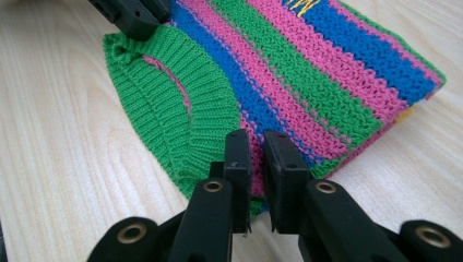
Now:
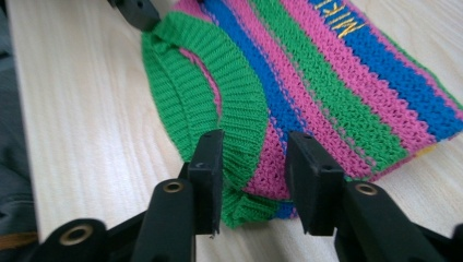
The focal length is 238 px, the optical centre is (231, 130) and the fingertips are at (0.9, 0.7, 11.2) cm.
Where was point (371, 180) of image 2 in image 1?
[350, 157]
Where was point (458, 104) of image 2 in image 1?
[426, 63]
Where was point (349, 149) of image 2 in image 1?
[323, 130]
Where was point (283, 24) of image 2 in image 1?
[241, 13]
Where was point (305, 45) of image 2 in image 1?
[266, 30]
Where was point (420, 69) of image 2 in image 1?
[384, 34]
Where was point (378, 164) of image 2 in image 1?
[353, 140]
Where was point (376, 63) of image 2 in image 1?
[339, 37]
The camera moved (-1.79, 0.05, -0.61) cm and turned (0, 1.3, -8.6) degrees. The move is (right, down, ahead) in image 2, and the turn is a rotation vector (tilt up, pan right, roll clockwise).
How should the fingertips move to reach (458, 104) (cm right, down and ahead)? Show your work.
In image 1: (426, 63)
Lens distortion: small
Corrected for the turn = (426, 63) rotated by (0, -1.3, 8.6) degrees = (425, 93)
Shift in x = 425 − 458 = -33 px
Pixels from centre = 425 − 231 = 194 px
Depth = (focal length × move right − pixels from centre × move ahead) ÷ shift = (238 × (-1.79) − 194 × (-0.61)) ÷ (-33) = (-426.02 − (-118.34)) ÷ (-33) = -307.68 ÷ (-33) = 9.3 cm
Right of the camera = (x − centre x) × depth ÷ focal length = (458 − 231) × 9.3 ÷ 238 = 8.9 cm
Down from the camera = (y − centre y) × depth ÷ focal length = (104 − 130) × 9.3 ÷ 238 = -1.0 cm
Offset = (right, down, depth) − fingertips = (8.9, -1.0, 9.3) − (0.9, 0.7, 11.2) = (8.0, -1.7, -1.9) cm
Between the fingers? no
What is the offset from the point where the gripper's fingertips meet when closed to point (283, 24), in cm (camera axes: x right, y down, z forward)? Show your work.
In image 1: (241, 13)
Lens distortion: small
Corrected for the turn = (241, 13) rotated by (0, -1.3, 8.6) degrees = (253, 16)
Shift in x = 253 − 283 = -30 px
Pixels from centre = 253 − 231 = 22 px
Depth = (focal length × move right − pixels from centre × move ahead) ÷ shift = (238 × (-1.79) − 22 × (-0.61)) ÷ (-30) = (-426.02 − (-13.42)) ÷ (-30) = -412.6 ÷ (-30) = 13.8 cm
Right of the camera = (x − centre x) × depth ÷ focal length = (283 − 231) × 13.8 ÷ 238 = 3.0 cm
Down from the camera = (y − centre y) × depth ÷ focal length = (24 − 130) × 13.8 ÷ 238 = -6.1 cm
Offset = (right, down, depth) − fingertips = (3.0, -6.1, 13.8) − (0.9, 0.7, 11.2) = (2.1, -6.8, 2.6) cm
Between the fingers? no
